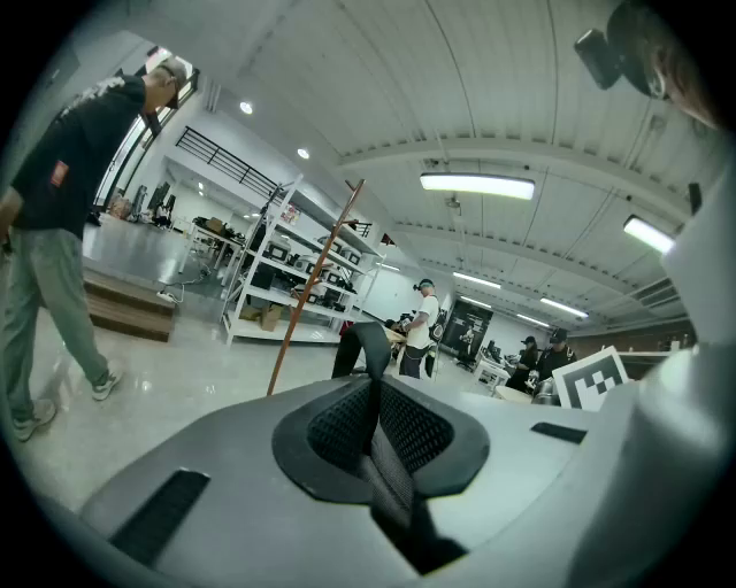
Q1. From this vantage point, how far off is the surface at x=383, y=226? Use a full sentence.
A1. By my estimate, the surface at x=383, y=226 is 3.59 metres from the camera.

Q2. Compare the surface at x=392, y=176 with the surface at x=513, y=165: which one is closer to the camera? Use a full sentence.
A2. Of the surface at x=392, y=176 and the surface at x=513, y=165, nearest the camera position is the surface at x=513, y=165.

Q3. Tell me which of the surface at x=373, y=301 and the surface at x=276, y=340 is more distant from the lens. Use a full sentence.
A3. Ranking the surface at x=373, y=301 and the surface at x=276, y=340 by depth, the farther comes out as the surface at x=373, y=301.

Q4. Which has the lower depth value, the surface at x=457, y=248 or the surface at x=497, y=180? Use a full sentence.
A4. Between the surface at x=497, y=180 and the surface at x=457, y=248, the nearer to the camera turns out to be the surface at x=497, y=180.

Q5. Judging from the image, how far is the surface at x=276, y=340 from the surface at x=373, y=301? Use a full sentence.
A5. The actual distance between the surface at x=276, y=340 and the surface at x=373, y=301 is close to 4.73 metres.

